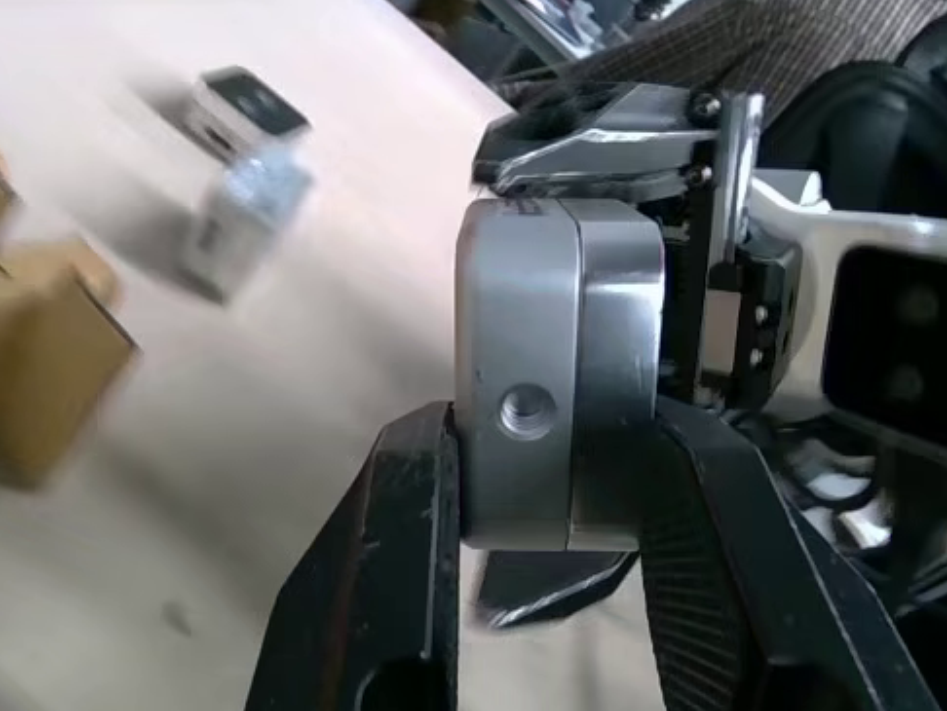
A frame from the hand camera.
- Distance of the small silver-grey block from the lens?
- 91 mm
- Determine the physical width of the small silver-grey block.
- 24 mm
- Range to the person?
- 852 mm
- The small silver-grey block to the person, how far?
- 959 mm
